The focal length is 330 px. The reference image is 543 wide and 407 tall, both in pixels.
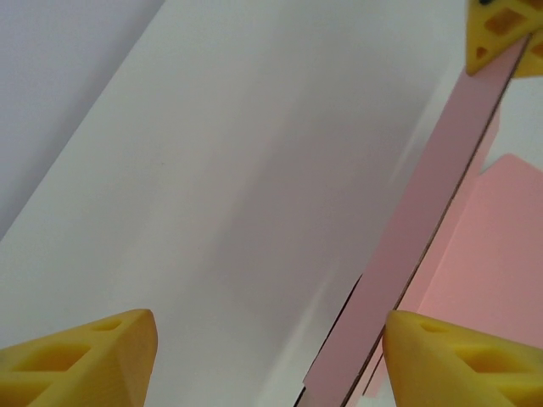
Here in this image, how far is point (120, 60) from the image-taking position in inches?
21.04

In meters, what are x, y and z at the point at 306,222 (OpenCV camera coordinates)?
(0.041, 0.020, 0.355)

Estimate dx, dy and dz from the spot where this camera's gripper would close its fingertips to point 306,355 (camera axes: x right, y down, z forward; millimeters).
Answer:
(33, 106, 214)

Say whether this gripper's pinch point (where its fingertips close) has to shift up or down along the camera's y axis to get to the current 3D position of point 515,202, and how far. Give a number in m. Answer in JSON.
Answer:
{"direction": "up", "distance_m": 0.036}

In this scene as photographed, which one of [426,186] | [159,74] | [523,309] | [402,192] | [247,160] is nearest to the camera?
[426,186]

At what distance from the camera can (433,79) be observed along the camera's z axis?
0.376m

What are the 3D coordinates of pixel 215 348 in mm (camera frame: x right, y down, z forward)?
(-52, 144, 330)

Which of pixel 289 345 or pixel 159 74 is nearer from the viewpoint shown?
pixel 289 345

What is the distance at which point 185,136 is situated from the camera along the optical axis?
0.434 m

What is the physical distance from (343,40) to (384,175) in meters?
0.200

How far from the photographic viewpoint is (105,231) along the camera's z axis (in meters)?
0.410

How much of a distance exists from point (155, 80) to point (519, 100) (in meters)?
0.451

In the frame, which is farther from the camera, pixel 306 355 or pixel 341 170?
pixel 341 170

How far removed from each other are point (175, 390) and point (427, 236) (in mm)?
302

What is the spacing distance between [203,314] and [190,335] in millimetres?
24

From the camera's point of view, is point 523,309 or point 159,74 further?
point 159,74

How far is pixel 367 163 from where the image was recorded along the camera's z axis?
1.188 feet

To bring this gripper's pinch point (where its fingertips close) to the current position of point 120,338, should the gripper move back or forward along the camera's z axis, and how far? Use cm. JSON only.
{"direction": "back", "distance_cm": 1.9}

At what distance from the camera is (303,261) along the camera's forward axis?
34.1 cm

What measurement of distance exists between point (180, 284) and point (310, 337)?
150 mm

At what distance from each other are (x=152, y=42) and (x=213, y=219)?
321mm

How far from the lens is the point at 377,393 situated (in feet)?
0.912

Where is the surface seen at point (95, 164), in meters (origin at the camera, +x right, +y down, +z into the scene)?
(-0.237, -0.054, 0.453)

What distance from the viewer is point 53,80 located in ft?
1.497

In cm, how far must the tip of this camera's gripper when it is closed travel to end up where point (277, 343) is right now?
24.6

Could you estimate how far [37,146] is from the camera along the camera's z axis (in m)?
0.472

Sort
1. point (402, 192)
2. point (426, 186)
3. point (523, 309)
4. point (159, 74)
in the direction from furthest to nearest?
point (159, 74)
point (402, 192)
point (523, 309)
point (426, 186)
